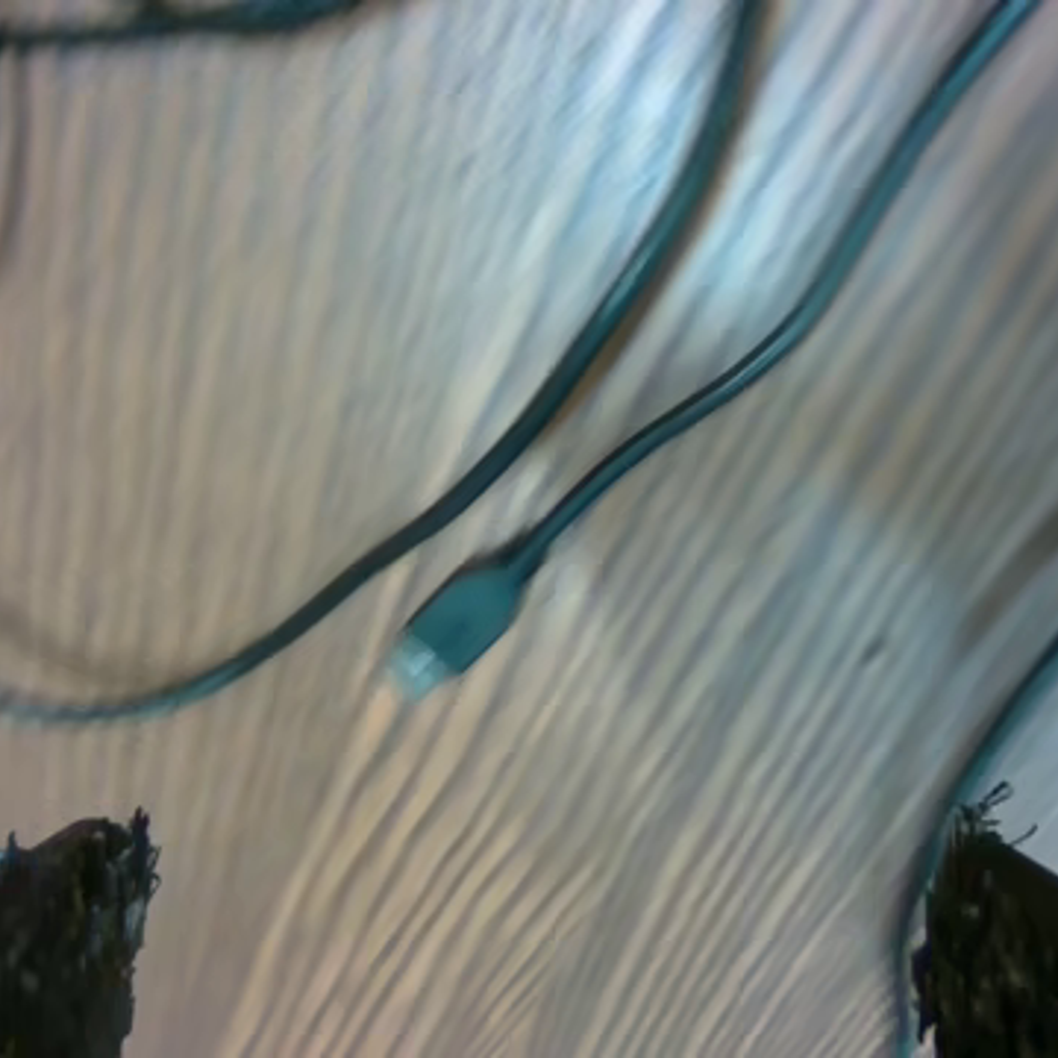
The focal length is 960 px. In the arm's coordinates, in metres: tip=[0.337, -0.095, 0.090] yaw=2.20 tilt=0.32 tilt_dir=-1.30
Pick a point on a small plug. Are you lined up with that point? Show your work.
Small plug: pixel (462, 624)
Going straight down, the gripper lands at: (700, 552)
Gap right in the image ≈ -0.050 m
Gap up in the image ≈ -0.023 m
Image right, in the arm's axes = (cos(yaw), sin(yaw)) = (cos(2.20), sin(2.20)) = (-0.589, 0.808)
Image up, in the arm's axes = (-sin(yaw), cos(yaw)) = (-0.808, -0.589)
Move = gap right × image right + gap up × image up = -0.050 × (-0.589, 0.808) + (-0.023) × (-0.808, -0.589) = (0.048, -0.027) m
Target = tip + move = (0.337, -0.095) + (0.048, -0.027) = (0.385, -0.122) m
Length of the move = √(0.048² + (-0.027)²) = 0.055 m
Lined up (within 0.02 m)? 0.055 ≥ 0.02, so no
